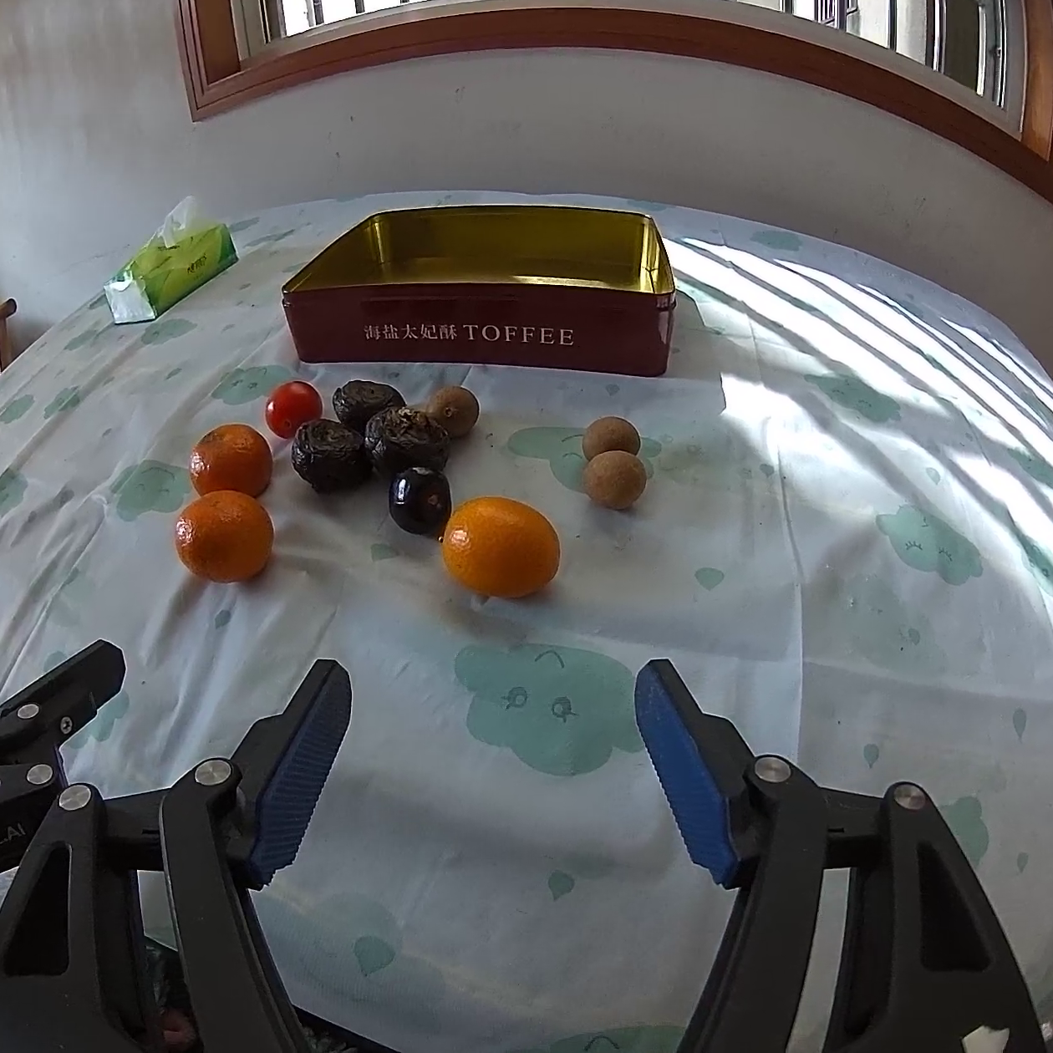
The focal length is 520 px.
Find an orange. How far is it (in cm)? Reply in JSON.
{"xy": [500, 545], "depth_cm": 16.9}
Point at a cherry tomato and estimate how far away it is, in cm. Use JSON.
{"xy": [296, 402], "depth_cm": 23.8}
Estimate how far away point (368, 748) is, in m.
0.152
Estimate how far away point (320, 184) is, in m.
0.719
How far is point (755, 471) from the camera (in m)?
0.222
